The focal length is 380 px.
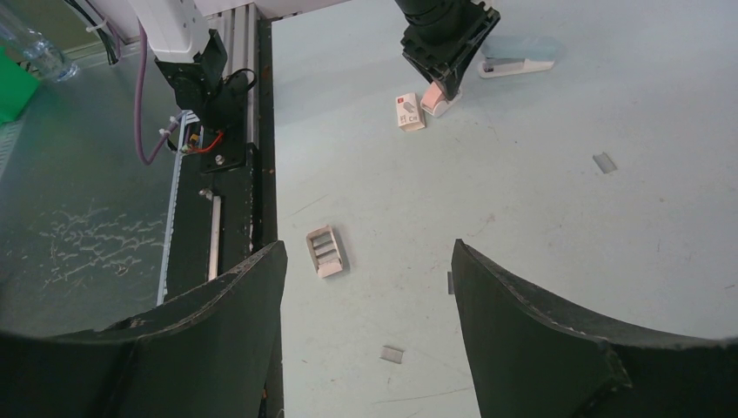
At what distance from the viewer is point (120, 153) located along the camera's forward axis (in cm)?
61.3

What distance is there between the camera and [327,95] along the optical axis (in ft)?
1.946

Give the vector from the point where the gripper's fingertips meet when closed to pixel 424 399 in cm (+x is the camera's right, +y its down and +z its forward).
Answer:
(5.3, 17.2, 22.1)

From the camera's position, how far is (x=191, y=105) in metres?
0.518

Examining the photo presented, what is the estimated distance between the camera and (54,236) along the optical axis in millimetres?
554

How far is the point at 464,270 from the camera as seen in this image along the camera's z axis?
0.430 ft

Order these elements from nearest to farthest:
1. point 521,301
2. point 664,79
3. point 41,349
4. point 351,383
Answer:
1. point 41,349
2. point 521,301
3. point 351,383
4. point 664,79

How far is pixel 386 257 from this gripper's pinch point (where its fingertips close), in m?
0.302

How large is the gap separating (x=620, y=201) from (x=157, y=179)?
629 millimetres

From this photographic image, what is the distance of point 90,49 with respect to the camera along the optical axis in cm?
77.1

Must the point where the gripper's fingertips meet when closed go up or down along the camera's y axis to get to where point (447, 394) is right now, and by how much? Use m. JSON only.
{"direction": "down", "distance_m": 0.166}

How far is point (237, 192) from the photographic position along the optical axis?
0.532 m

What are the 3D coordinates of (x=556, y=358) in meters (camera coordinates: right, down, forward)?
(0.033, 0.027, 0.067)

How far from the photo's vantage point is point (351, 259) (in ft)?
1.494

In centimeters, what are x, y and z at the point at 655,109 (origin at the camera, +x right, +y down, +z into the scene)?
(36.4, -12.8, 47.6)

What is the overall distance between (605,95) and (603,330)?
1.770 feet

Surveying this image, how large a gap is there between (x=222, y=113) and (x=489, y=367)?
0.553 meters

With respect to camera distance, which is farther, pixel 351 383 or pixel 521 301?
pixel 351 383

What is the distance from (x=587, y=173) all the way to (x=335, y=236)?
0.317 m

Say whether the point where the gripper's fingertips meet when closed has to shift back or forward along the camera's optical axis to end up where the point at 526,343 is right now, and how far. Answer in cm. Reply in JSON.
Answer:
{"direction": "back", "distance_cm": 7.0}

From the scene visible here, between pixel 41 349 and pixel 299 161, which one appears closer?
pixel 41 349

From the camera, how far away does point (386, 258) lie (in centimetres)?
44.8

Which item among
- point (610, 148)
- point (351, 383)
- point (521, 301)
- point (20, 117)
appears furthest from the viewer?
point (20, 117)

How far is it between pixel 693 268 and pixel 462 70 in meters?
0.334

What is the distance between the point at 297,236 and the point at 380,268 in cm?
11.9

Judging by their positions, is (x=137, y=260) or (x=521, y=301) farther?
(x=137, y=260)

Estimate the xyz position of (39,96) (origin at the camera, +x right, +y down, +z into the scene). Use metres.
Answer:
(-0.659, -0.224, 0.736)
